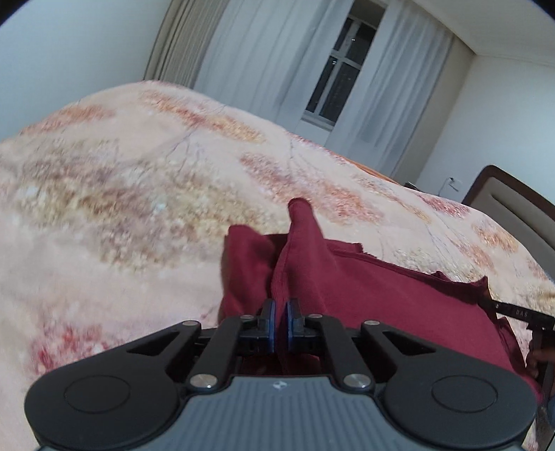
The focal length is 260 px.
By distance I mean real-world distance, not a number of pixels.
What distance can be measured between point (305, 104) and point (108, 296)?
2668 mm

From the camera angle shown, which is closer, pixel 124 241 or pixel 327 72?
pixel 124 241

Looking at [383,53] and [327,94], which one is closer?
[383,53]

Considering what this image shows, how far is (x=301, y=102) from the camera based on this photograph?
243.2 centimetres

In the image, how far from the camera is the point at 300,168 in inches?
20.59

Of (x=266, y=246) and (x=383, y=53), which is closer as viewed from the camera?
(x=266, y=246)

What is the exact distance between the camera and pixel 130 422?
3.7 cm

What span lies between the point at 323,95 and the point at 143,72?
7.056ft

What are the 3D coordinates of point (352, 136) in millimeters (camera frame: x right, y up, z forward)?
(795, 955, 2609)

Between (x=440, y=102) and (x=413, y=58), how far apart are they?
60.6 centimetres

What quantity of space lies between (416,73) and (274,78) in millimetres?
1574

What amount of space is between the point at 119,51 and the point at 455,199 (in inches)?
126.51

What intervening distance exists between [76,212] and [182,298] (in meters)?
0.124

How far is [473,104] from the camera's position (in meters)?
2.038

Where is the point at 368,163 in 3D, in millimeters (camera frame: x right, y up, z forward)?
(1016, 705, 2768)

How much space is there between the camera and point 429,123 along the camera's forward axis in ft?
8.188

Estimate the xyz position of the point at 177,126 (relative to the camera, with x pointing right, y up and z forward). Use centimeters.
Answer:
(-17.8, 17.9, 42.2)

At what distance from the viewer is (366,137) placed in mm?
2627

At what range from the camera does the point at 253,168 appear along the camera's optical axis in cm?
42.2

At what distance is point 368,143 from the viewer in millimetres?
2657

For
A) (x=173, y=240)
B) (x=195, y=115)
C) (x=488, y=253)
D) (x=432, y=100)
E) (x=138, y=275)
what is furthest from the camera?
(x=432, y=100)

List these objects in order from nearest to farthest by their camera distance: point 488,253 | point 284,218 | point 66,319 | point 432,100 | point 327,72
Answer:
point 66,319 < point 284,218 < point 488,253 < point 432,100 < point 327,72

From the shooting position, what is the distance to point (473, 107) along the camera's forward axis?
2.032 meters
